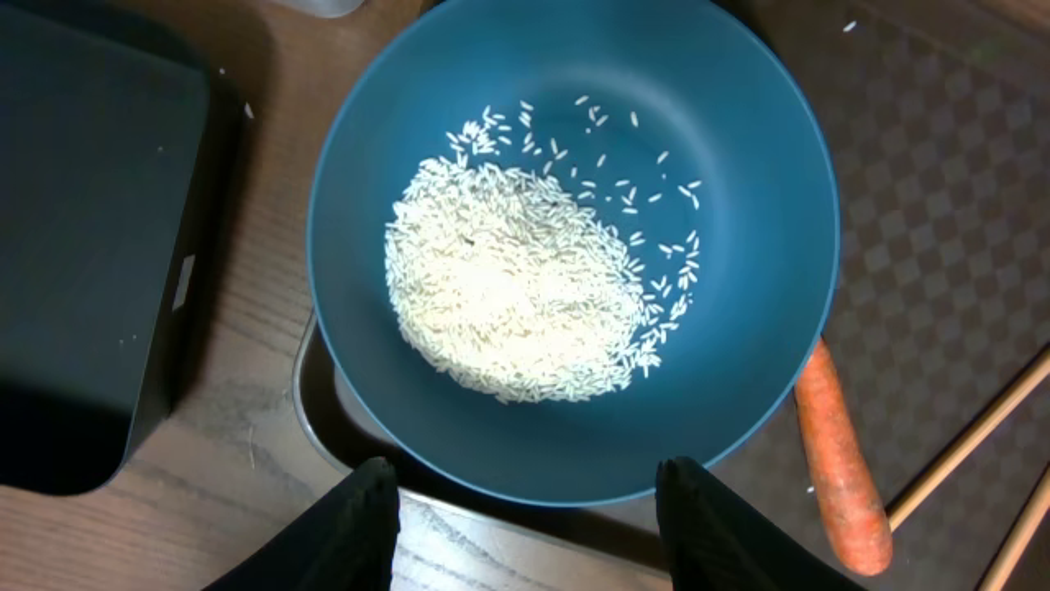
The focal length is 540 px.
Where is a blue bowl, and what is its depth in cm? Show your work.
Pixel: (665, 59)
Endpoints: (309, 253), (837, 253)
Size in the image = 837 - 309 = 528 px
Real size ≈ 19.9 cm
Depth = focal length * real size / size in the image = 540 * 19.9 / 528 = 20.4 cm
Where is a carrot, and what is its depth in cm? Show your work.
Pixel: (847, 494)
Endpoints: (811, 470), (860, 454)
Size in the image = sqrt((860 - 811)^2 + (470 - 454)^2) = 52 px
Real size ≈ 2.4 cm
Depth = focal length * real size / size in the image = 540 * 2.4 / 52 = 24.9 cm
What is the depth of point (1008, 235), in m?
0.262
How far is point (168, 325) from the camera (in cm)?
20.8
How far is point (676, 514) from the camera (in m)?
0.085
